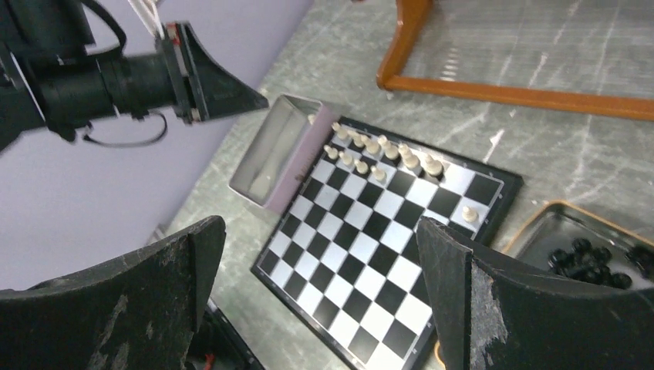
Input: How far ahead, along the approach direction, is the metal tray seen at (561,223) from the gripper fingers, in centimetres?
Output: Around 10.5 cm
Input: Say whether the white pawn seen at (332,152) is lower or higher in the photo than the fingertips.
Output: Higher
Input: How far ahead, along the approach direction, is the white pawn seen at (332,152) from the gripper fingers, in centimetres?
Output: Around 28.3 cm
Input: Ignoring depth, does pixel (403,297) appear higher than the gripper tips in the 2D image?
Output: No
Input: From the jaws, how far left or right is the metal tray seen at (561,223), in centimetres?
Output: 23.7 cm right
